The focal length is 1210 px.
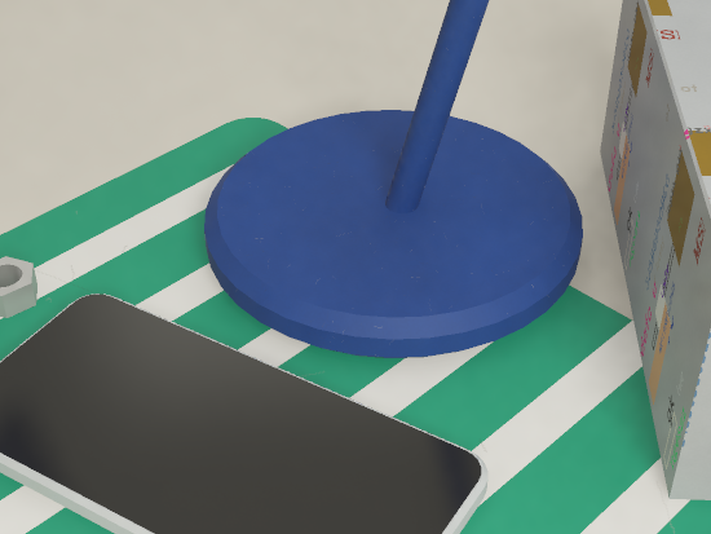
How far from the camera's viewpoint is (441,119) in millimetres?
406

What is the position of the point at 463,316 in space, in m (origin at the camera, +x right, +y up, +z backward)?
(0.035, -0.016, -0.393)

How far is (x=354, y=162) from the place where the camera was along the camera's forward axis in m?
0.460

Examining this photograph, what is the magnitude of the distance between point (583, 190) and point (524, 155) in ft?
0.103

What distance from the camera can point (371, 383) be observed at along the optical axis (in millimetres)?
392

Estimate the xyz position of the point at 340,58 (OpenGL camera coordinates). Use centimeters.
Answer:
(-0.7, 9.6, -56.0)

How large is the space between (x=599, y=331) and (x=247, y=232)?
0.127m

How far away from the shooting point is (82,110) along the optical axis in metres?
0.524

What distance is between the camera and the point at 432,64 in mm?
394

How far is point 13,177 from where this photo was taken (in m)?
0.484

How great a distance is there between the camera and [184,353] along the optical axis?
0.391 m

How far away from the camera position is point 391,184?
0.433 m

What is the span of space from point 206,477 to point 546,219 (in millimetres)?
159
